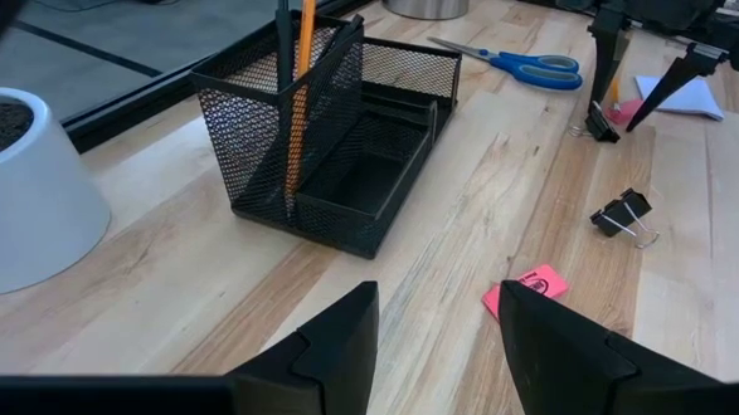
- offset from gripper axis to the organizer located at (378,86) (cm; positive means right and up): (-3.7, 5.3)
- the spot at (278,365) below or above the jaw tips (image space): below
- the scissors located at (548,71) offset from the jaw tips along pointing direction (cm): 37.2
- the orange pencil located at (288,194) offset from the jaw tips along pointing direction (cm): 13.9
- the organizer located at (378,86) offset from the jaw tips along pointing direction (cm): 32.2
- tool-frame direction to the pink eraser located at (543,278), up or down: down
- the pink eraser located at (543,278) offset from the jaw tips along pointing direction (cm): 12.5
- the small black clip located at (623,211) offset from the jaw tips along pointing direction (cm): 16.2
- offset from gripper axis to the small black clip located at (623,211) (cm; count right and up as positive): (13.5, -2.5)
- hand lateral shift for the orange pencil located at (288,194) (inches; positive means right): -3.1
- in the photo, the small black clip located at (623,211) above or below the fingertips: above
